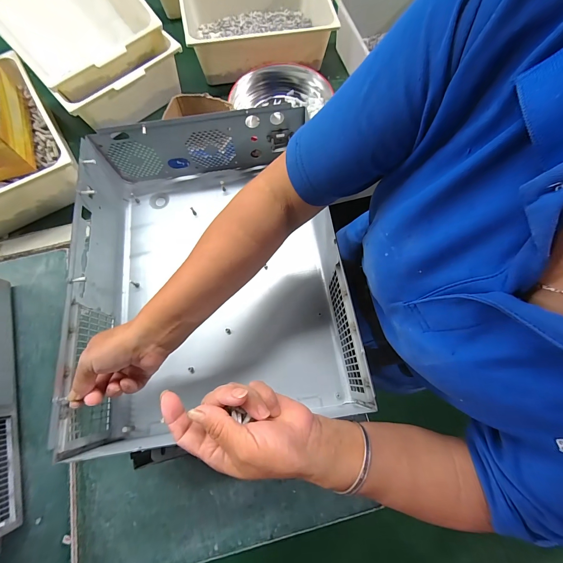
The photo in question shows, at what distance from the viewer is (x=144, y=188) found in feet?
1.634

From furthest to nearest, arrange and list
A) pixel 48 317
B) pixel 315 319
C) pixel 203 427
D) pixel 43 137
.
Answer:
pixel 43 137, pixel 48 317, pixel 315 319, pixel 203 427

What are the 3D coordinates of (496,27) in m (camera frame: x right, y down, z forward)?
(0.109, -0.129, 0.142)

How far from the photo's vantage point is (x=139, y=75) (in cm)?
59.7

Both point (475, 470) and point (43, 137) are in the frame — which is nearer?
point (475, 470)

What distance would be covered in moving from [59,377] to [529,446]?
0.436 metres

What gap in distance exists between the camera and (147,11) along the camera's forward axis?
617mm

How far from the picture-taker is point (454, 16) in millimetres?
152

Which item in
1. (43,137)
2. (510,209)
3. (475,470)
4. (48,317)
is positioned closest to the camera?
(510,209)

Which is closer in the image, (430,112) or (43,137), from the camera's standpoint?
(430,112)

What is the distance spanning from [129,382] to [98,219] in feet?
0.818

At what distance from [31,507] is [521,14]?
785 millimetres

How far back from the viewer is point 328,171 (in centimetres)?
23.6

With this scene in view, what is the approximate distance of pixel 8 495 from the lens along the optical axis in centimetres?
43.3

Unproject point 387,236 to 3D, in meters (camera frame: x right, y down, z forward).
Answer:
(0.090, -0.038, 0.236)

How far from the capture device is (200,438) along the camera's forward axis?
22.5 cm

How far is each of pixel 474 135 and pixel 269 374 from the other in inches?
13.36

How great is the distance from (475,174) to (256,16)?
91.1 centimetres

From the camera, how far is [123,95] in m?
0.613

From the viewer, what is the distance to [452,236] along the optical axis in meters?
0.195

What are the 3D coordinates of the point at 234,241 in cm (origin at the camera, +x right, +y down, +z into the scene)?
(-4.5, -3.8, 27.1)

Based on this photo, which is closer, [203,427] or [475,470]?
[203,427]

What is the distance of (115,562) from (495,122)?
702 millimetres
